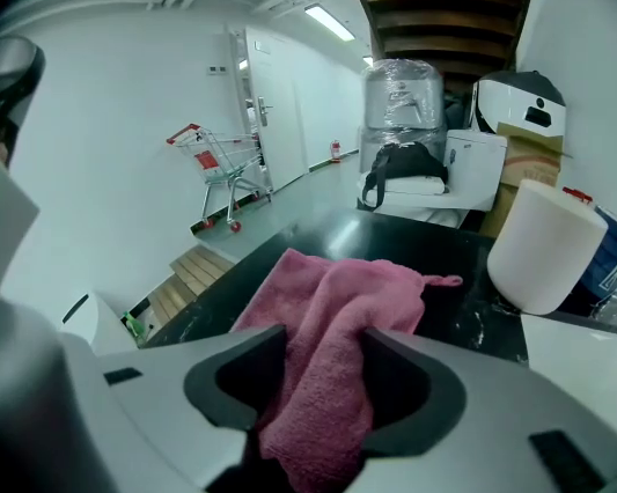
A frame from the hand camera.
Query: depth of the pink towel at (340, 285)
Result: 105mm
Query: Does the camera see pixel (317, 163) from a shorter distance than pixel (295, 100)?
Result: no
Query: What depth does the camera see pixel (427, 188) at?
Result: 623mm
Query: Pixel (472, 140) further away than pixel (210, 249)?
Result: no
